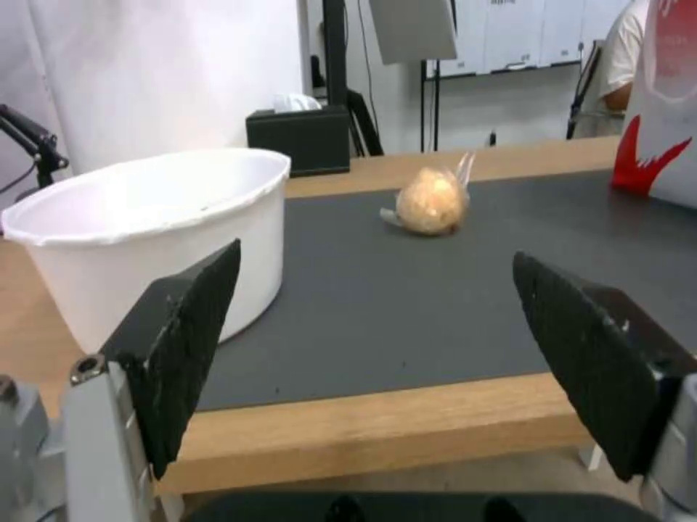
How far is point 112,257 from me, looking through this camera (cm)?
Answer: 22.7 cm, roughly.
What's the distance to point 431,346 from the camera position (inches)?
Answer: Point 431,346 sits about 10.9 in away.
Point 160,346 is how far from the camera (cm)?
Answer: The camera is 8.1 cm from point 160,346.
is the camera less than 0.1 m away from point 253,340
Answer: no
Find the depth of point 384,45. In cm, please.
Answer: Point 384,45 sits about 200.5 cm away.
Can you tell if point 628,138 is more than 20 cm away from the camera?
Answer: yes
